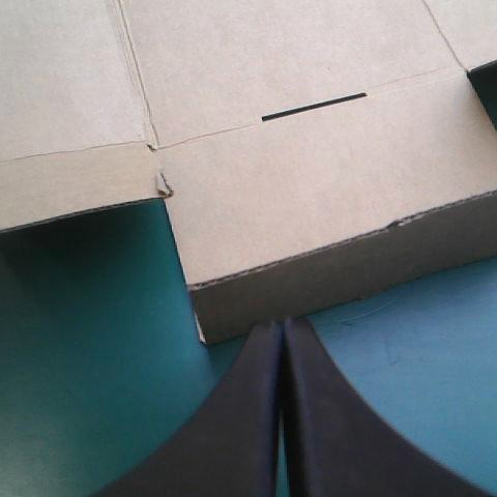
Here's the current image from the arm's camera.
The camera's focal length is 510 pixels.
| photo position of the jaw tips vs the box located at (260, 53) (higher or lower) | Lower |
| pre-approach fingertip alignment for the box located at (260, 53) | Left 1.0 centimeters, then up 5.9 centimeters |
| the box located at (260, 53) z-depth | 29.2 centimeters |
